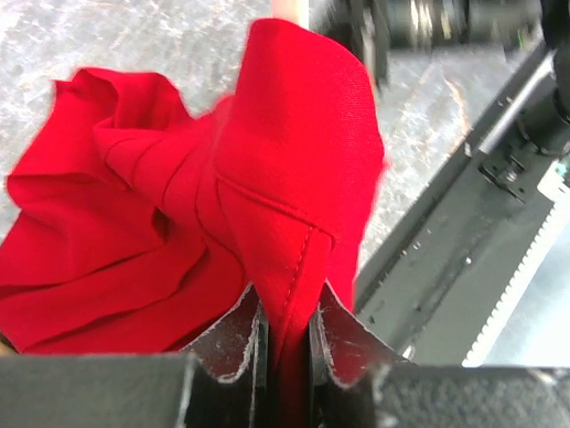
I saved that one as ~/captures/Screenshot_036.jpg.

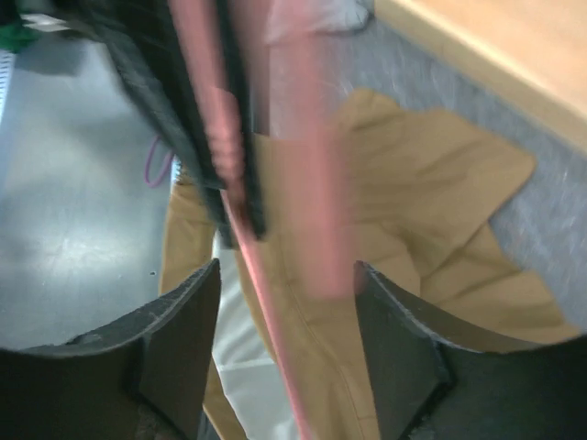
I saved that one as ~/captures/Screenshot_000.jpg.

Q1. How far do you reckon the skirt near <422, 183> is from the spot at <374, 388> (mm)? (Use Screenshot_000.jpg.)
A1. 401 mm

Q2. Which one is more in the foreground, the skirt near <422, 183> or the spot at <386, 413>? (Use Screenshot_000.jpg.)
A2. the spot at <386, 413>

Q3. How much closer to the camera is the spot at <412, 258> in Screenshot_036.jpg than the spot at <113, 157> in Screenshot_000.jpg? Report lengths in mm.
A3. 115 mm

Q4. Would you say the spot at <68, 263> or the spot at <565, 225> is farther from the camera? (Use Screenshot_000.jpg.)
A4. the spot at <68, 263>

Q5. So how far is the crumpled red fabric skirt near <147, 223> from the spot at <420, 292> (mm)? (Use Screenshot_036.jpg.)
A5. 276 mm

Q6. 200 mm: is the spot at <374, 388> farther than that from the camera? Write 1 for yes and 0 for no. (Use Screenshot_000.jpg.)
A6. 0

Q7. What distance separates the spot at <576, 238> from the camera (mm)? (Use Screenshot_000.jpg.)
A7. 422 mm

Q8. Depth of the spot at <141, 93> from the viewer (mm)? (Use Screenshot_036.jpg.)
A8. 433 mm

